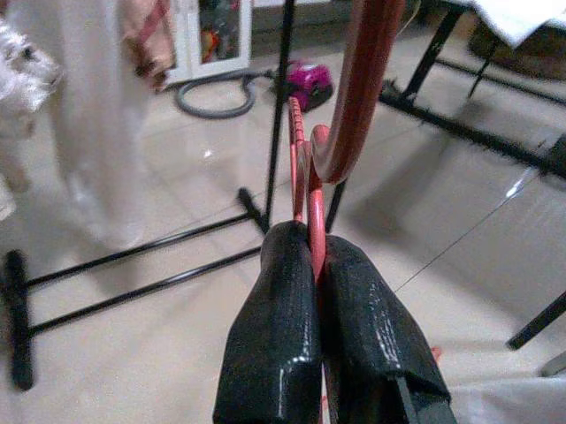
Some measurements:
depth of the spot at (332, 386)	2.4 inches
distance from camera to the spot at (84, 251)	37.8 inches
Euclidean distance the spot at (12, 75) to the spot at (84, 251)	22.9 inches
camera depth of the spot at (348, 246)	3.1 inches
